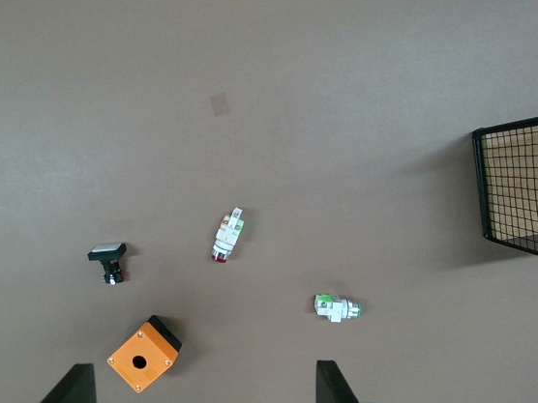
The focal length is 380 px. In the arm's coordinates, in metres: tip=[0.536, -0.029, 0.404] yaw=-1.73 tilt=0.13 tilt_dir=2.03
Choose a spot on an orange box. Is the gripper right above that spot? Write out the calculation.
Orange box: at (147, 355)
Where the gripper would land: (254, 224)
Gap right in the image ≈ -0.157 m
Gap up in the image ≈ -0.186 m
Image right, in the arm's axes = (cos(yaw), sin(yaw)) = (cos(-1.73), sin(-1.73)) = (-0.159, -0.987)
Image up, in the arm's axes = (-sin(yaw), cos(yaw)) = (0.987, -0.159)
Move = gap right × image right + gap up × image up = -0.157 × (-0.159, -0.987) + (-0.186) × (0.987, -0.159) = (-0.159, 0.185) m
Goal = tip + move = (0.536, -0.029) + (-0.159, 0.185) = (0.377, 0.156) m
Distance to move = √((-0.159)² + 0.185²) = 0.244 m
Lined up (within 0.02 m)? 0.244 ≥ 0.02, so no
